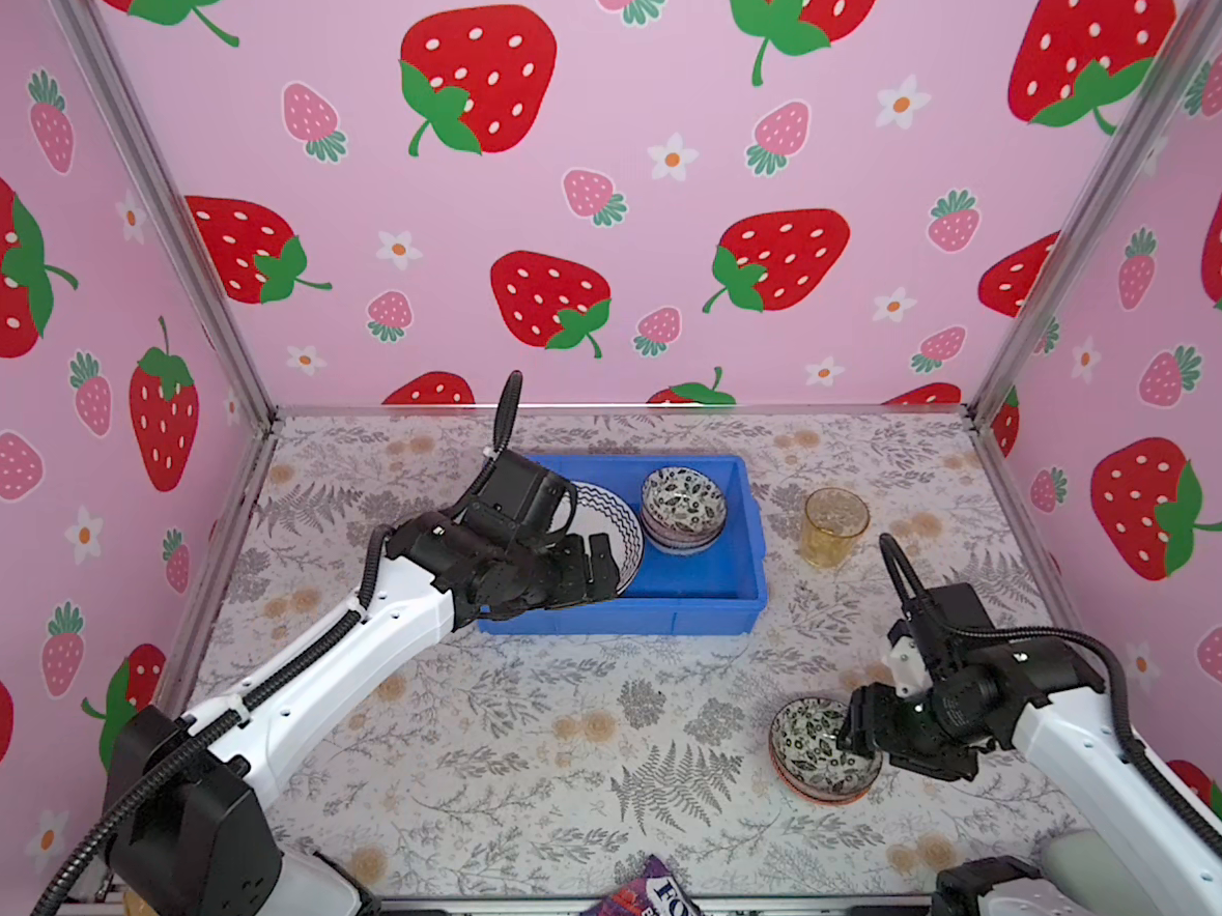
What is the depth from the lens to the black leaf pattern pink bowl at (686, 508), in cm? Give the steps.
True size ~ 11.8 cm
Edges: (642, 508), (729, 508)
Apparent size = 729 - 642 = 87 px
Focal length ~ 760 px
Distance from the camera = focal length * true size / apparent size = 760 * 11.8 / 87 = 103.1 cm
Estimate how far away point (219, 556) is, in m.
1.121
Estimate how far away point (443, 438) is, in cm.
121.1
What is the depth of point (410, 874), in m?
0.808
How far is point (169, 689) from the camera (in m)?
0.988
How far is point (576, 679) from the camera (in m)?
0.944
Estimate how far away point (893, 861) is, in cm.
81.2
